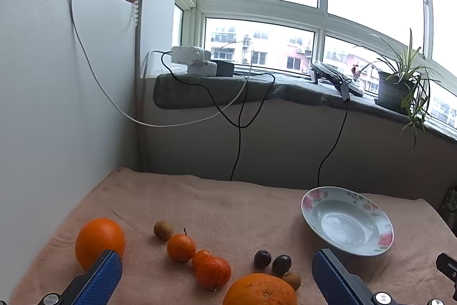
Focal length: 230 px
For the smaller orange near (180, 246), is its width over 6 centimetres?
No
Estimate the camera's range to the smaller orange near (180, 246). Report lengths in centimeters.
27.1 centimetres
